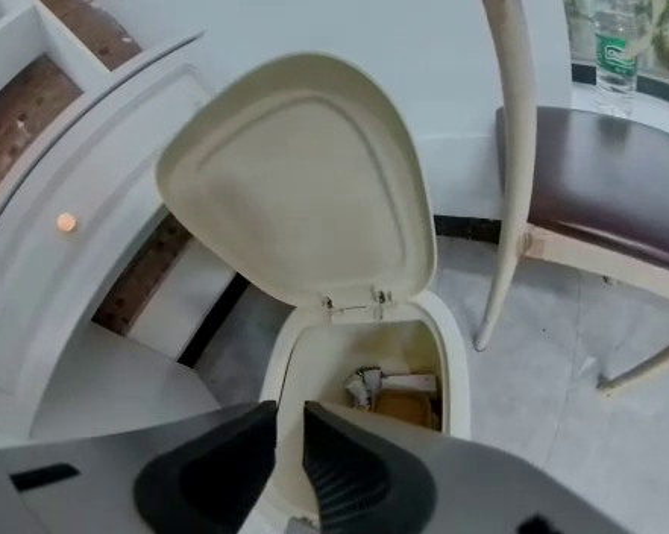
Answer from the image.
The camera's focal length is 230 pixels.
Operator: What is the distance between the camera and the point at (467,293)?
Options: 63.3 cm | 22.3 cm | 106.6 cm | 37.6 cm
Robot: 63.3 cm
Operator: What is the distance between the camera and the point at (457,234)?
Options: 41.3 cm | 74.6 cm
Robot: 74.6 cm
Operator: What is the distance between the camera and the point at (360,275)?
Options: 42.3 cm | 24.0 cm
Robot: 24.0 cm
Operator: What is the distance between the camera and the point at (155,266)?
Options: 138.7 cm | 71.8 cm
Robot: 71.8 cm
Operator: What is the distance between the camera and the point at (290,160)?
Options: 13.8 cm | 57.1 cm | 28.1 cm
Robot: 13.8 cm
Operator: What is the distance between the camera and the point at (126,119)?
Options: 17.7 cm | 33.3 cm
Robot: 17.7 cm
